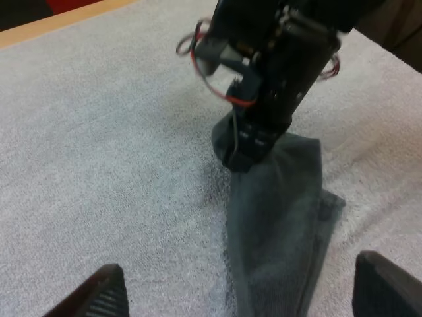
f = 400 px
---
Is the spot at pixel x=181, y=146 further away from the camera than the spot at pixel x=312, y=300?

Yes.

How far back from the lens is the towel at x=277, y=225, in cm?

About 44.4 centimeters.

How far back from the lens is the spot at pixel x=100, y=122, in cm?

About 48.0 centimeters.

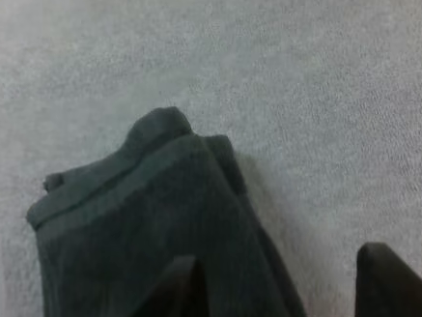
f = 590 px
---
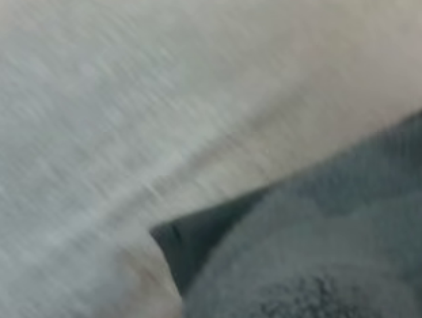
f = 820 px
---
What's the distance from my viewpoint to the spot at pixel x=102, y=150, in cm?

About 45.2 centimeters.

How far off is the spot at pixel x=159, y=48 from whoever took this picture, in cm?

About 48.3 centimeters.

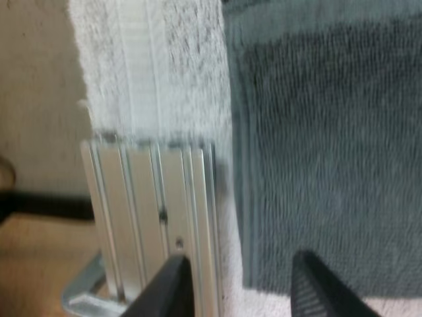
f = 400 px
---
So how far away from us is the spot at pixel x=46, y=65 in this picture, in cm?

About 18.1 centimeters.

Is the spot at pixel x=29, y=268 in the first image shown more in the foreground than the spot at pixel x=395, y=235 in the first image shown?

Yes.

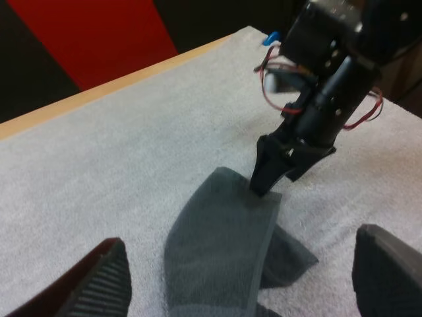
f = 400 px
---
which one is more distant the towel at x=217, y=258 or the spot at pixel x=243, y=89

The spot at pixel x=243, y=89.

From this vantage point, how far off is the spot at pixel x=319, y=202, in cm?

About 52.7 centimeters.

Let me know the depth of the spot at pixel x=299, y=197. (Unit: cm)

About 53.1 centimeters.

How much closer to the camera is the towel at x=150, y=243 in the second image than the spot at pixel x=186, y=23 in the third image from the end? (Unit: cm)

11.9 centimeters.

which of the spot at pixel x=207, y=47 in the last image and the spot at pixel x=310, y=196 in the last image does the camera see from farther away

The spot at pixel x=207, y=47 in the last image.

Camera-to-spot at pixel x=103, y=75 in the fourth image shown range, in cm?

About 17.6 centimeters.

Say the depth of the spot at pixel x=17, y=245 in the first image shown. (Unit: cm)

About 39.9 centimeters.

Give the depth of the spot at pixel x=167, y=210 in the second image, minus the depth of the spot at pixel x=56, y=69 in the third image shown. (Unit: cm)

-8.9 centimeters.

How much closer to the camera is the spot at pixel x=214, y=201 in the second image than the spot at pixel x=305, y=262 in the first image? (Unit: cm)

6.7 centimeters.

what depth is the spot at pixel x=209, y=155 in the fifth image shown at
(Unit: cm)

About 56.5 centimeters.

